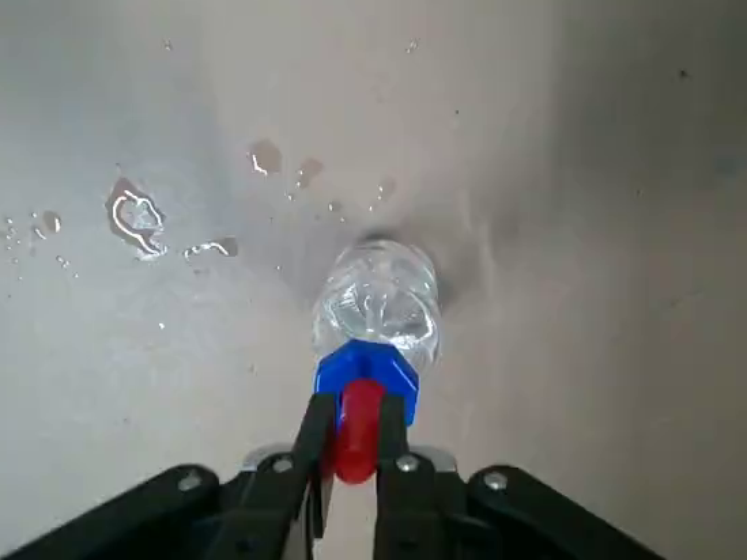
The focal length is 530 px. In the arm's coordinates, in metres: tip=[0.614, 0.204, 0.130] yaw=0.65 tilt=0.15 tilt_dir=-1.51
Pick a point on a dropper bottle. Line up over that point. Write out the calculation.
Dropper bottle: at (378, 302)
Where the gripper would land: (360, 420)
Gap right in the image: about -0.001 m
Gap up in the image: about 0.012 m
Image right, in the arm's axes = (cos(yaw), sin(yaw)) = (cos(0.65), sin(0.65)) = (0.796, 0.605)
Image up, in the arm's axes = (-sin(yaw), cos(yaw)) = (-0.605, 0.796)
Move = gap right * image right + gap up * image up = -0.001 * (0.796, 0.605) + 0.012 * (-0.605, 0.796) = (-0.008, 0.009) m
Target = tip + move = (0.614, 0.204) + (-0.008, 0.009) = (0.606, 0.213) m
Distance to move = sqrt((-0.008)^2 + 0.009^2) = 0.012 m
Lined up before moving (within 0.02 m)? 0.012 < 0.02, so yes
